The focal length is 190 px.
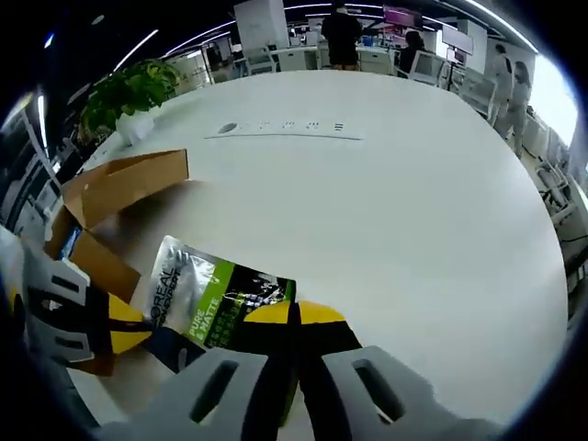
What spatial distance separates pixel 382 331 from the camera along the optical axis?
11.0cm

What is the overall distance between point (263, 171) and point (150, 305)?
19.8 cm

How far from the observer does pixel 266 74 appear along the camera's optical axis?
0.692 m

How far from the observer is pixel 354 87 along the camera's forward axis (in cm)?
43.0

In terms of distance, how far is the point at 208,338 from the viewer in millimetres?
116

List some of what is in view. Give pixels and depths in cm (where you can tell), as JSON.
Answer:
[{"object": "bench", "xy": [386, 202], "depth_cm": 17.9}, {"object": "box", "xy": [110, 197]}]

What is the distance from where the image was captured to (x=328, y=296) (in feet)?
0.439

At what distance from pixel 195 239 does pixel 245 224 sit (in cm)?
5.8

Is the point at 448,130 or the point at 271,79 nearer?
the point at 448,130

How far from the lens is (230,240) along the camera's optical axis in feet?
0.578

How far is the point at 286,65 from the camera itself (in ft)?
7.151

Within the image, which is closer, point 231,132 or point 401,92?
point 231,132

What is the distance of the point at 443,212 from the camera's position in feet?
0.527

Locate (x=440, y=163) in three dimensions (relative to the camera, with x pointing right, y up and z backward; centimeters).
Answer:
(20.4, 7.4, -20.6)

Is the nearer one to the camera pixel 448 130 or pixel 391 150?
pixel 391 150

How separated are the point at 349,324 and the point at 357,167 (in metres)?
0.170

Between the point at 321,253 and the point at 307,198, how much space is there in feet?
0.205

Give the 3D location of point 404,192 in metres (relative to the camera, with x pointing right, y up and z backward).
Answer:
(0.119, 0.027, -0.184)
